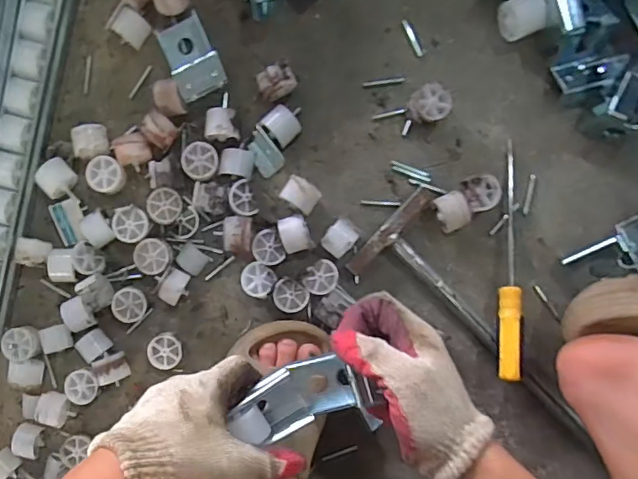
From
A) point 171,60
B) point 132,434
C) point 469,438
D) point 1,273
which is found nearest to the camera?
point 132,434

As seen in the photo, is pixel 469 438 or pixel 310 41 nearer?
pixel 469 438

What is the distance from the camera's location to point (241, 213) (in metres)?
0.503

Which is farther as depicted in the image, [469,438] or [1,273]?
[1,273]

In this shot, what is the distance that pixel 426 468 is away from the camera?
36.6cm

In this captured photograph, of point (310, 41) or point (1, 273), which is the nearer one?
point (1, 273)

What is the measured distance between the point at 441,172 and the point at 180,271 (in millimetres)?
275

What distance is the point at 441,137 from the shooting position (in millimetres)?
546

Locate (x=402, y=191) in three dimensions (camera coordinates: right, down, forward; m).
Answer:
(0.077, -0.044, 0.537)

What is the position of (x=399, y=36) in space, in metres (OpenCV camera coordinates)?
(0.071, -0.192, 0.547)

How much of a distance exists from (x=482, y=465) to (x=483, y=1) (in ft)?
1.388

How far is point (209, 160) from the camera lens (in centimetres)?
49.9

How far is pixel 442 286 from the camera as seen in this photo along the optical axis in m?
0.522

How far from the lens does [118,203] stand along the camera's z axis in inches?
20.12

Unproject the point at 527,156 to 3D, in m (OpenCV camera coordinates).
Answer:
(0.193, -0.075, 0.554)

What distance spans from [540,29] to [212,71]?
297mm

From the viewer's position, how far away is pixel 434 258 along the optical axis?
538 mm

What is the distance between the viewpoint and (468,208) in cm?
52.0

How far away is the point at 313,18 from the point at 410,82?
0.114 metres

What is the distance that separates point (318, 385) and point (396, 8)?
1.208 ft

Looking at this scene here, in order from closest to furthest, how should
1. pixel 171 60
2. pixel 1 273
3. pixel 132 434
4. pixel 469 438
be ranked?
pixel 132 434, pixel 469 438, pixel 1 273, pixel 171 60

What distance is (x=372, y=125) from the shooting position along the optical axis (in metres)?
0.542

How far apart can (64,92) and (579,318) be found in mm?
538
